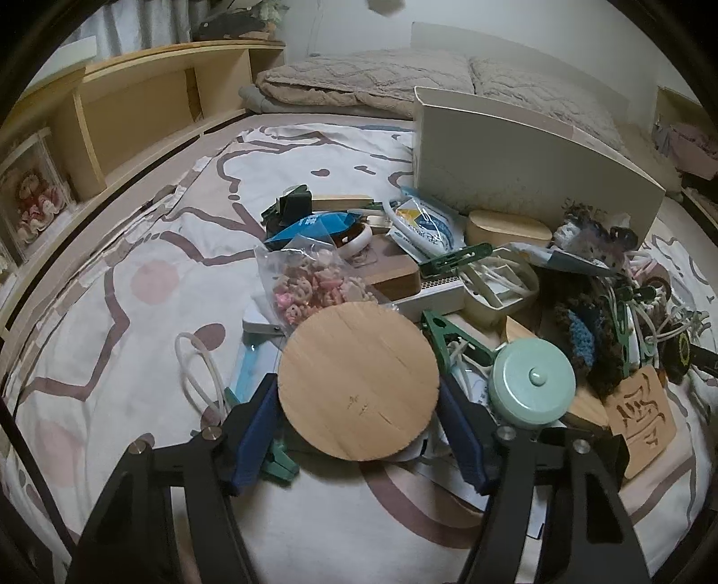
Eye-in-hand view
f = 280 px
Where in 3D space is the round wooden disc, relative to the camera? Use the camera axes x right, y down, z forward and give the answer in millimeters. Answer: [1, 29, 103]
